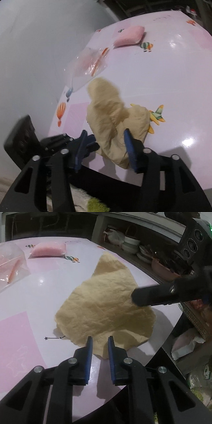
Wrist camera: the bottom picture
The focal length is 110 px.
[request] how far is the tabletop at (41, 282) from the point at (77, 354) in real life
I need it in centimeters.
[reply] My estimate is 16.4 centimeters.
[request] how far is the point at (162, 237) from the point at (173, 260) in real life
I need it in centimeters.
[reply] My estimate is 27.0 centimeters.
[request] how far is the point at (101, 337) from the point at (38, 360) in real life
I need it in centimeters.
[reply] My estimate is 7.5 centimeters.
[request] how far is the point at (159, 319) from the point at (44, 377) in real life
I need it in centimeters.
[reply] My estimate is 21.0 centimeters.
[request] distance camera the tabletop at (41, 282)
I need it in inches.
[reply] It's about 7.0 inches away.
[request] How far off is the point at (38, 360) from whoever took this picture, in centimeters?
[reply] Close to 9.8 centimeters.
